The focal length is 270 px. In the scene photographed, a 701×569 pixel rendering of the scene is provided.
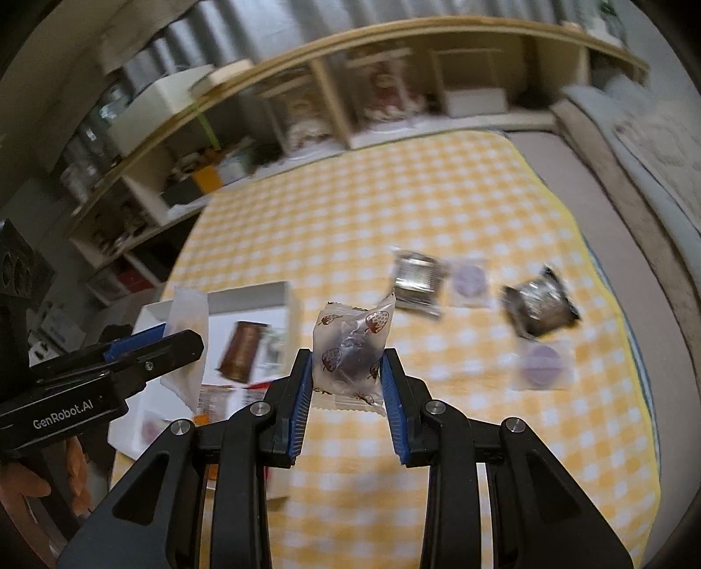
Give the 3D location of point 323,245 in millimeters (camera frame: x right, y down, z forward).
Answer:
(-36, -68, 438)

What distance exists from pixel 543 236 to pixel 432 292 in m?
0.202

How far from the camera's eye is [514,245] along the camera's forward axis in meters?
0.325

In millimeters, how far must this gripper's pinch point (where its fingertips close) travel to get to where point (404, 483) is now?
185

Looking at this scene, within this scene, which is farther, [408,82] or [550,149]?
[408,82]

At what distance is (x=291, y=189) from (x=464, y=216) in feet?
1.218

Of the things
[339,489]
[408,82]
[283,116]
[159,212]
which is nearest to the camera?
[339,489]

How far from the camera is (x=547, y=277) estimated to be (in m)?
0.261

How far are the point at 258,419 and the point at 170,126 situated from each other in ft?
2.524

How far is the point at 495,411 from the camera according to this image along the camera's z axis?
0.737ft

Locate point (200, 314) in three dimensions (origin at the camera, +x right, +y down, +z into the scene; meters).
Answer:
(-0.097, 0.019, 0.162)

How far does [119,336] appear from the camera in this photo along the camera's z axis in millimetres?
557

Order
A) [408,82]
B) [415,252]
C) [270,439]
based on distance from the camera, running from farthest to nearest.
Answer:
[408,82]
[415,252]
[270,439]

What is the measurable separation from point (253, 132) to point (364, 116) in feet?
1.375

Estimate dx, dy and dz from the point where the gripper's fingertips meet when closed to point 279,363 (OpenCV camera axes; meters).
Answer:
(-0.085, 0.061, 0.200)

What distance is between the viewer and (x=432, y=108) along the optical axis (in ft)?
2.022

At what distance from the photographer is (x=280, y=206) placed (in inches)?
21.25

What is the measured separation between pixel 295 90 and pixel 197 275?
0.512 m

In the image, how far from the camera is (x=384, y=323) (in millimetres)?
122

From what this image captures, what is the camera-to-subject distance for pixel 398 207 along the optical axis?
0.435m

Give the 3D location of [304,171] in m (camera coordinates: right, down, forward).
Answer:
(-0.094, -0.271, 0.588)

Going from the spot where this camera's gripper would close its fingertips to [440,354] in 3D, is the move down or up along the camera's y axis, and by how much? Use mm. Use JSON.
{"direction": "down", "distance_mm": 41}

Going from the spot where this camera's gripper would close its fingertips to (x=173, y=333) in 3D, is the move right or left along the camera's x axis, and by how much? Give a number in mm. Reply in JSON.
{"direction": "left", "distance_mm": 116}

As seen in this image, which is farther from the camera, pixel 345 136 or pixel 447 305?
pixel 345 136

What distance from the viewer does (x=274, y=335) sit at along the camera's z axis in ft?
1.179

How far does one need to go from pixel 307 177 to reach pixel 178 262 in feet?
1.151
